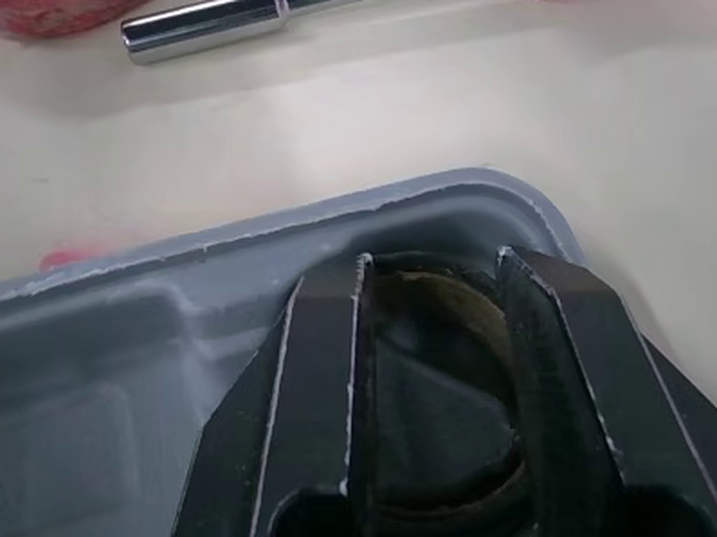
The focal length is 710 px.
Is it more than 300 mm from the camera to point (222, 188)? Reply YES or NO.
NO
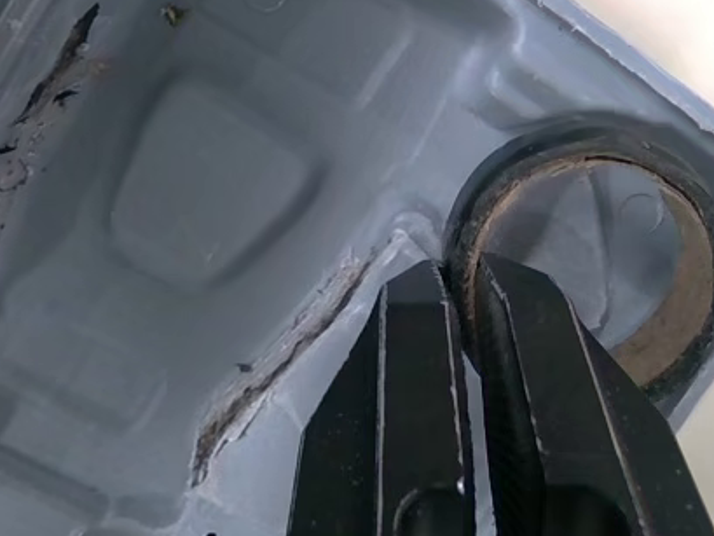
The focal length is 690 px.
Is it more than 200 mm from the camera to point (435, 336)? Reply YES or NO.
NO
